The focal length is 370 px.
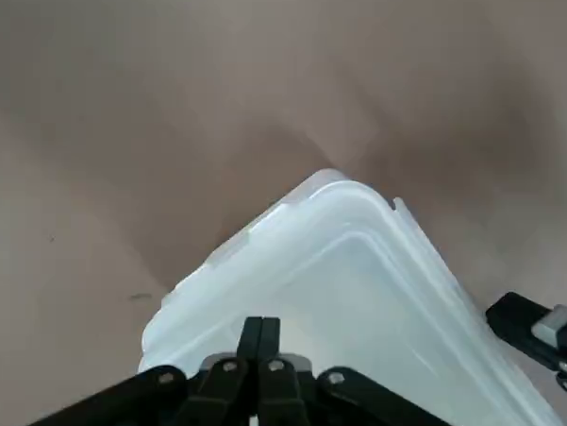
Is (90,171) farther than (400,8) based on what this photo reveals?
Yes

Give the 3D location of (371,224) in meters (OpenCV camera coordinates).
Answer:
(0.038, 0.005, 0.158)

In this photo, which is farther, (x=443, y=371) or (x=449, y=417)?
(x=449, y=417)

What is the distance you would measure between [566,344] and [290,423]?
0.509 feet

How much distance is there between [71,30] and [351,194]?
237 millimetres

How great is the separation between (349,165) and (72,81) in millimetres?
213

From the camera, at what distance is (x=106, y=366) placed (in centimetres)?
33.0

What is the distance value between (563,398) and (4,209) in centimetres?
50.3

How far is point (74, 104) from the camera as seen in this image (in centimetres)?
27.2

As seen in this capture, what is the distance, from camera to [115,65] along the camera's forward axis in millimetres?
264

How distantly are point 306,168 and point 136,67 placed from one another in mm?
143

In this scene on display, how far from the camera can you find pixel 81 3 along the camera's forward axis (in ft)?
0.834

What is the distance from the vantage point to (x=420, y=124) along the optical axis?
0.265 m

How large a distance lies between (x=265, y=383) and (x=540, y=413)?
0.609 feet

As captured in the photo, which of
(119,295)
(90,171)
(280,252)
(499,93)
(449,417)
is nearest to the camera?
(280,252)

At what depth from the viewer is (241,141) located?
274 millimetres

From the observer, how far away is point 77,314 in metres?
0.317

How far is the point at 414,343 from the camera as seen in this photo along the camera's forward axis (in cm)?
18.4

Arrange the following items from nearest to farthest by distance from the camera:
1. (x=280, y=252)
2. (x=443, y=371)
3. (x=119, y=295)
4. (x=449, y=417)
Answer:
(x=280, y=252) < (x=443, y=371) < (x=449, y=417) < (x=119, y=295)

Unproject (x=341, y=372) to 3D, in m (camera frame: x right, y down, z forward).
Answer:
(0.016, 0.045, 0.103)

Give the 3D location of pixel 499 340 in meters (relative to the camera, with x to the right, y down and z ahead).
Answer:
(0.114, 0.068, 0.191)

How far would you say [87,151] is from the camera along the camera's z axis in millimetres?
280

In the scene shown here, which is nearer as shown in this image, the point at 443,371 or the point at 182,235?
the point at 443,371
